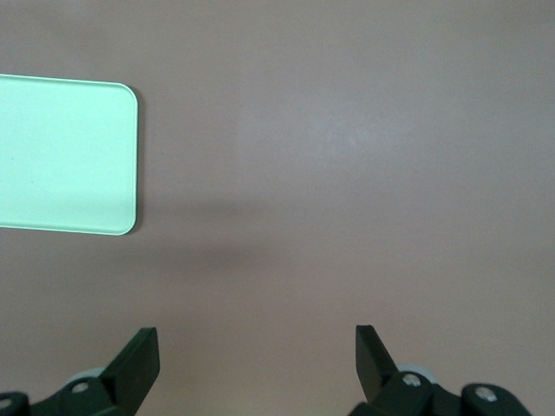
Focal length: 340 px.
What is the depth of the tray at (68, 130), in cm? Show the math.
Real span ~ 26.7 cm
Opposite edges: (67, 231), (69, 80)
Span in pixels = sqrt((69 - 67)**2 + (231 - 80)**2) = 151 px
Depth = focal length * real span / span in pixels = 340 * 26.7 / 151 = 60.1 cm
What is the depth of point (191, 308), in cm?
63.3
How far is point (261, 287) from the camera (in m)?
0.626
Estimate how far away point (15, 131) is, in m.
0.584
